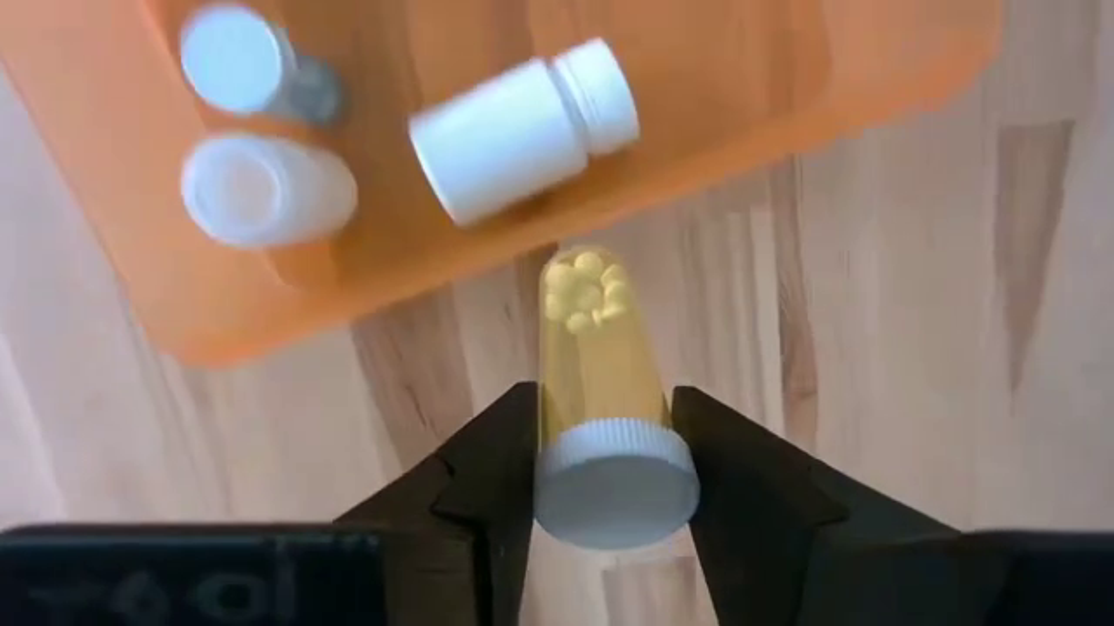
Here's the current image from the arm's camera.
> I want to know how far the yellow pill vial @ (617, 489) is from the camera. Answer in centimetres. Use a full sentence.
The yellow pill vial @ (617, 489) lies at roughly 8.3 cm from the camera.
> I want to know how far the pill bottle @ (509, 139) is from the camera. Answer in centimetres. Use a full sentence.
The pill bottle @ (509, 139) lies at roughly 17.7 cm from the camera.
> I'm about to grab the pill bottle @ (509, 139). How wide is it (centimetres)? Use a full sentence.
The pill bottle @ (509, 139) is approximately 3.8 cm in width.
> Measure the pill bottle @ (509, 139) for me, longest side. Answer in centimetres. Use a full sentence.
The span of the pill bottle @ (509, 139) along its longest direction is 7.1 cm.
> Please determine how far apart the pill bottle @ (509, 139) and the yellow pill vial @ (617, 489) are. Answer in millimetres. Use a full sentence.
As the crow flies, the pill bottle @ (509, 139) to the yellow pill vial @ (617, 489) is 127 mm.
